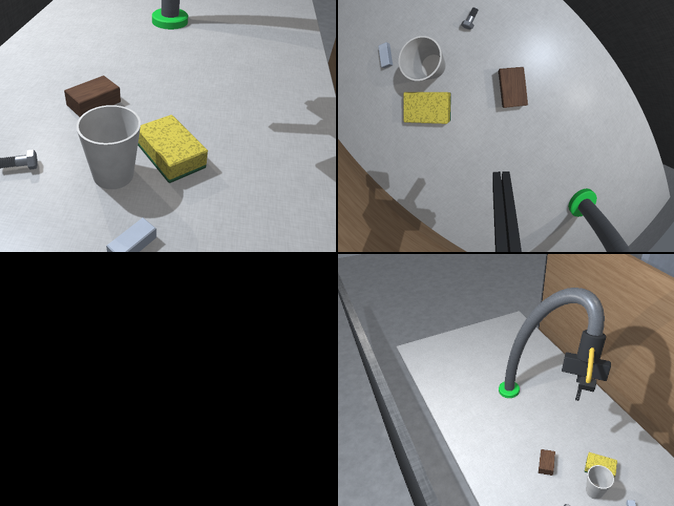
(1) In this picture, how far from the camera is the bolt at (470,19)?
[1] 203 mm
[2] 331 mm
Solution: [2]
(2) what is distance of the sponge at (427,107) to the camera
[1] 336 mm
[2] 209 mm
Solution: [1]
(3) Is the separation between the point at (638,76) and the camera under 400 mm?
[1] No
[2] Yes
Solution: [1]
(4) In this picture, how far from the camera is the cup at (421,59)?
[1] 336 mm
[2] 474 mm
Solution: [1]
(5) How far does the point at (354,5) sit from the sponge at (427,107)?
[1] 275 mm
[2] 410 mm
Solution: [2]
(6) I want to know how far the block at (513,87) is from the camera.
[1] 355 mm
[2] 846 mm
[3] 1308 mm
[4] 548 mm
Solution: [1]
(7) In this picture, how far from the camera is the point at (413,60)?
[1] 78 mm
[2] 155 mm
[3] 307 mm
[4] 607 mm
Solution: [3]
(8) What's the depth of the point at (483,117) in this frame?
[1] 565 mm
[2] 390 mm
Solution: [2]
